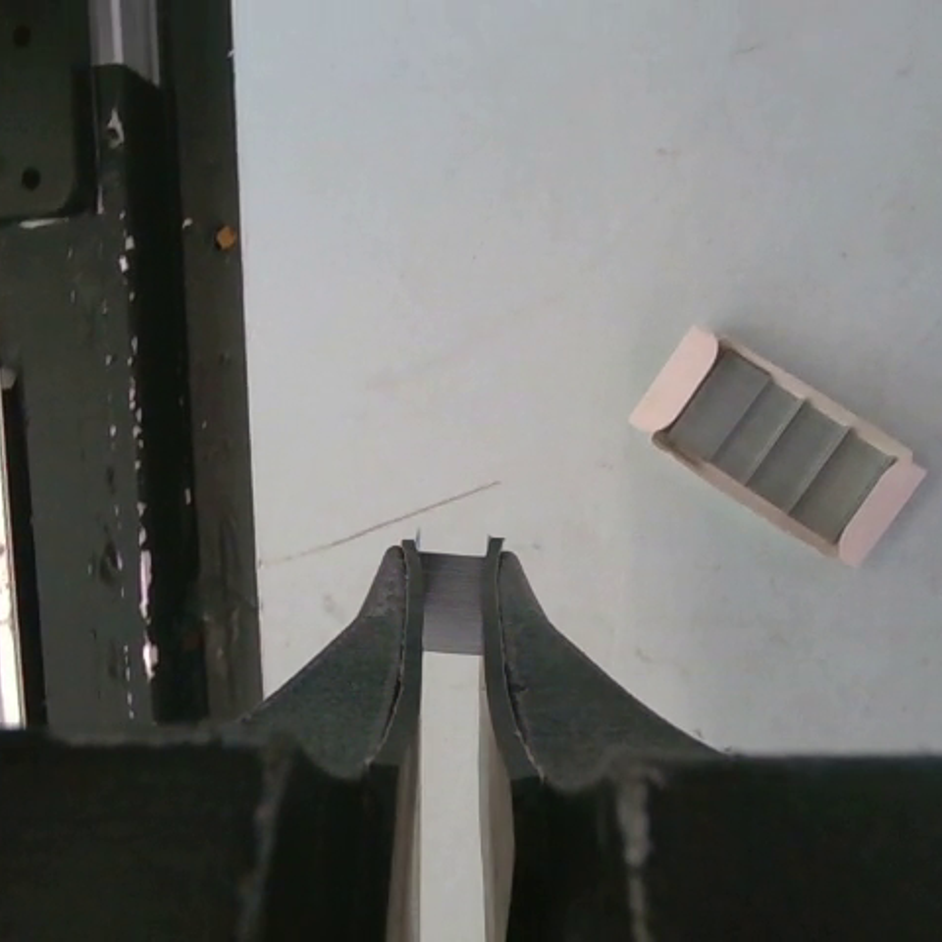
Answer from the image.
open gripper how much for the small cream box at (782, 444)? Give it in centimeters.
The physical width of the small cream box at (782, 444) comes out to 3.3 cm.
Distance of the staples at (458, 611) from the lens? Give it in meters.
The range from the camera to the staples at (458, 611) is 0.112 m.
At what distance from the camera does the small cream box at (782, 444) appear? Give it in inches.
The small cream box at (782, 444) appears at a camera distance of 8.4 in.
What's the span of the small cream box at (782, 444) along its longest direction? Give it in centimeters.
The estimated length of the small cream box at (782, 444) is 6.5 cm.
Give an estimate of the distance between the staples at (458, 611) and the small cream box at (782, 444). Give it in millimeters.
The distance from the staples at (458, 611) to the small cream box at (782, 444) is 132 mm.
